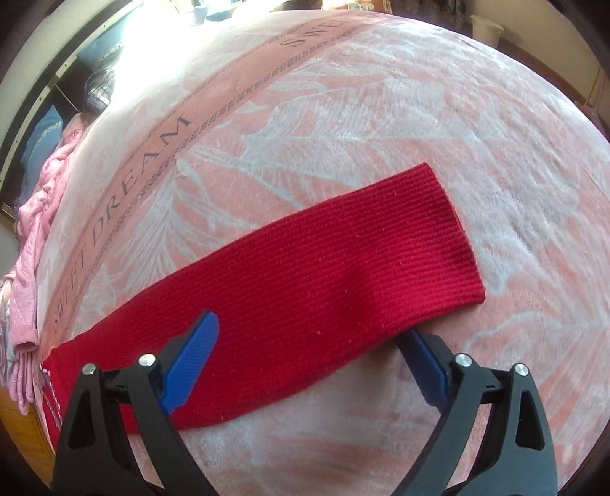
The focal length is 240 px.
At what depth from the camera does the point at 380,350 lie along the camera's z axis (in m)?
0.102

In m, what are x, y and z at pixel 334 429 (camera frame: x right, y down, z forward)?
(0.014, 0.091, 0.093)

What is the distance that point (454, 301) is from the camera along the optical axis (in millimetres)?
93

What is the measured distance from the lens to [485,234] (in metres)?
0.106

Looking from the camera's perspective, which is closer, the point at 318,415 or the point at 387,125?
the point at 318,415

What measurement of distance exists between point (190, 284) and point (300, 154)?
0.114m

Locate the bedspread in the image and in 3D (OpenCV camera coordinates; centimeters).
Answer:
[419, 114], at (8.8, -10.6, 14.5)

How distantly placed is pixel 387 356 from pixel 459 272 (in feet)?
0.179

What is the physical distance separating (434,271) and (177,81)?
498 millimetres

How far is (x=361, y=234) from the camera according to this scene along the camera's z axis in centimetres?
11.9

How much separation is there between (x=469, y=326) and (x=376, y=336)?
0.052 m

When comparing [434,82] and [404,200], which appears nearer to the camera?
[404,200]

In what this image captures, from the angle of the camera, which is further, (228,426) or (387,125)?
(387,125)

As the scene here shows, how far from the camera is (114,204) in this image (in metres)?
0.216

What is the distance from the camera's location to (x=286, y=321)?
113 millimetres

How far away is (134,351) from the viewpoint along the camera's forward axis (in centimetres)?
12.8

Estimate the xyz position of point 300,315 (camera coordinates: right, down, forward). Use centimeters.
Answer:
(-0.3, 3.2, 11.2)

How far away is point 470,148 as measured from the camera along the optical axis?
0.409ft
